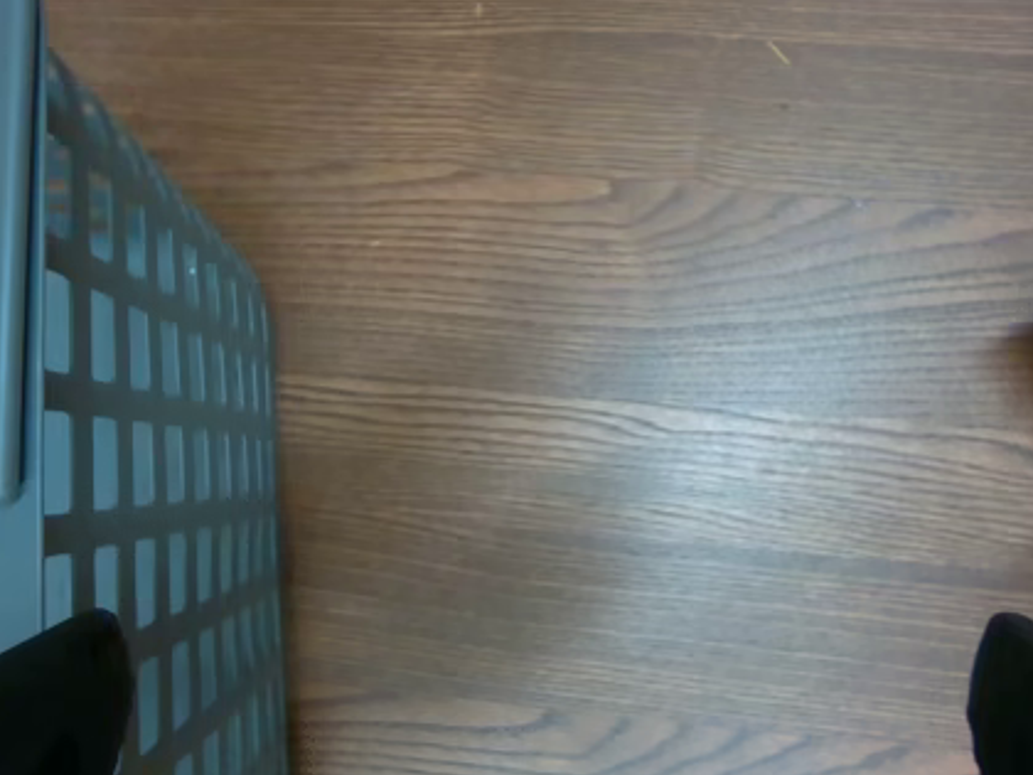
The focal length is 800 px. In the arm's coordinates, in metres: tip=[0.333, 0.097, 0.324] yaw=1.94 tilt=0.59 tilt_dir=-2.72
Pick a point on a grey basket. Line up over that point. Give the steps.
Grey basket: pixel (13, 397)
Going straight down, the gripper lands at: (558, 524)
Gap right in the picture ≈ -0.112 m
Gap up in the picture ≈ 0.037 m
Picture right, in the arm's axes = (cos(yaw), sin(yaw)) = (cos(1.94), sin(1.94)) = (-0.361, 0.933)
Picture up, in the arm's axes = (-sin(yaw), cos(yaw)) = (-0.933, -0.361)
Move = gap right × picture right + gap up × picture up = -0.112 × (-0.361, 0.933) + 0.037 × (-0.933, -0.361) = (0.006, -0.118) m
Goal = tip + move = (0.333, 0.097) + (0.006, -0.118) = (0.339, -0.021) m
Length of the move = √(0.006² + (-0.118)²) = 0.118 m
Already lined up (within 0.02 m)? 0.118 ≥ 0.02, so no
